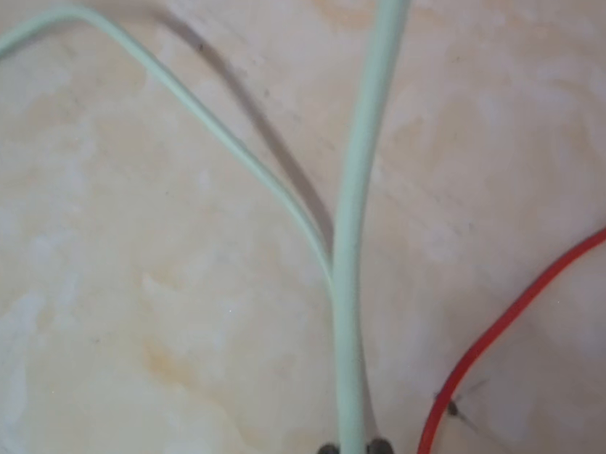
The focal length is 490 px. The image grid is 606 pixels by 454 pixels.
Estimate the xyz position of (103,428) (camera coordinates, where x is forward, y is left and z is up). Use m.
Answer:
(0.153, 0.056, -0.054)

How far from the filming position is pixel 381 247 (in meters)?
0.159

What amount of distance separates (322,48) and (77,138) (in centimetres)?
9.0

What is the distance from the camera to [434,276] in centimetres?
15.6

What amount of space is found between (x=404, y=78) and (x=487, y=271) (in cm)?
7.0

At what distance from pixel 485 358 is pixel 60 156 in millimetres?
152

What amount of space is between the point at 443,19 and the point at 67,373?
0.553 feet

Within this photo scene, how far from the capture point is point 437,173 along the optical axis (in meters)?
0.163

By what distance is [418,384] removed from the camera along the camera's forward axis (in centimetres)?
14.9

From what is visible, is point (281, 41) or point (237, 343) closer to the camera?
point (237, 343)

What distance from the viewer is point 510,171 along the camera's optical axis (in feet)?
0.531

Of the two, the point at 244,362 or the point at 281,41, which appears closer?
the point at 244,362

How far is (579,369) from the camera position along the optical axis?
0.146 metres

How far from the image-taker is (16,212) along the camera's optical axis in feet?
0.557

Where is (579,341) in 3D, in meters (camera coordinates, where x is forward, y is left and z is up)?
(0.148, -0.088, -0.033)

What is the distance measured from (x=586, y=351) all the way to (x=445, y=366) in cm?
4.5

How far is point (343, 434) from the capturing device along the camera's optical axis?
130mm

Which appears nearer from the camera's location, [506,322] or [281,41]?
[506,322]

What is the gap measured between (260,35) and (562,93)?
0.113 metres

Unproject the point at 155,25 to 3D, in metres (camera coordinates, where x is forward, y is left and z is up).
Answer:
(0.183, 0.053, 0.071)

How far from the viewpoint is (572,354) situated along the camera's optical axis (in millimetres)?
147
